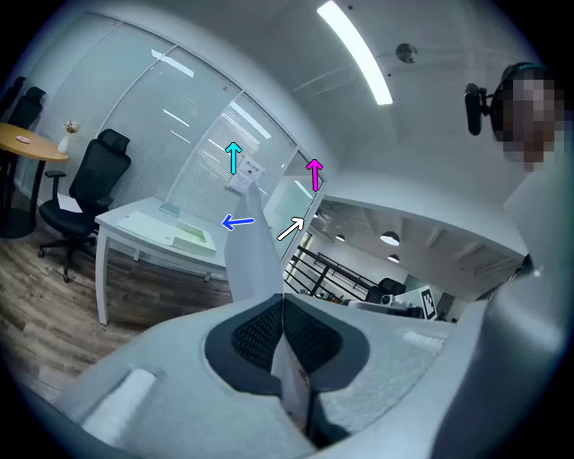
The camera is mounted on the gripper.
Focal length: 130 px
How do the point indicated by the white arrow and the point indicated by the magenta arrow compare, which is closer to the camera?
point indicated by the magenta arrow
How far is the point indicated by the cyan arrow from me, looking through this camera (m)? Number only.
1.38
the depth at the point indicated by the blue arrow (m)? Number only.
1.60
